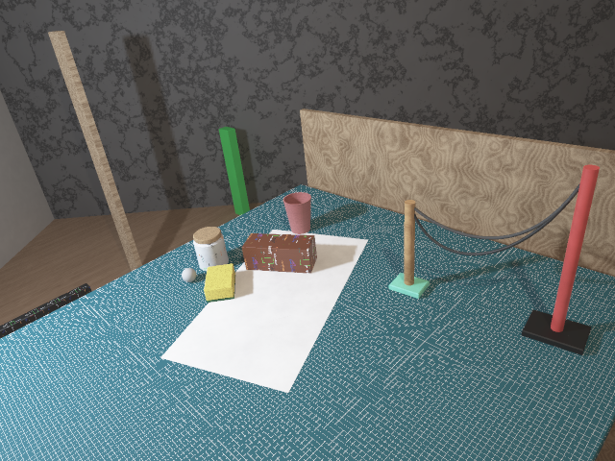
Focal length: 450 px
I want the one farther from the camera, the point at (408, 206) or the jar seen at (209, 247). The jar seen at (209, 247).
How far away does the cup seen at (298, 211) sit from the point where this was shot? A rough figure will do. 1.36 meters.
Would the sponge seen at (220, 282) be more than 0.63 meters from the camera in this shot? Yep.
